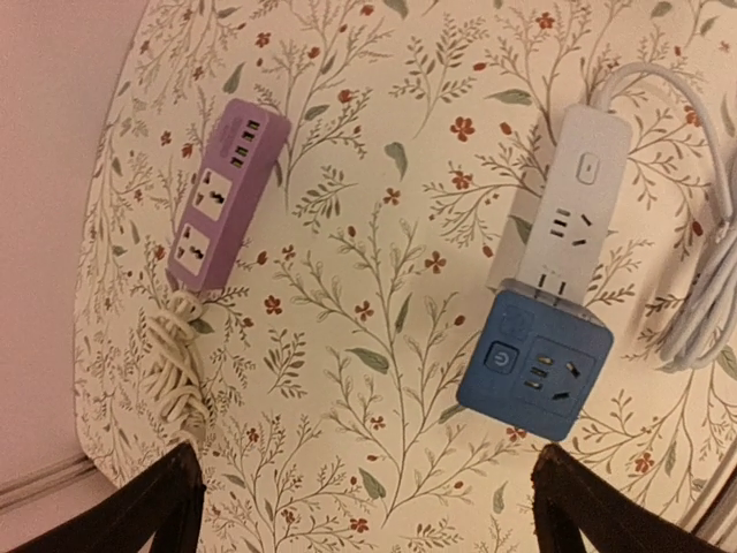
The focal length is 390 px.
farther target (the surface at column 44, row 360, the surface at column 86, row 19) = surface at column 44, row 360
the surface at column 111, row 387 depth (cm) = 42.0
camera distance the surface at column 498, row 58 minus the surface at column 609, row 527 (cm) = 17.9
range the surface at column 86, row 19 to the surface at column 609, row 527 (cm) = 57.0
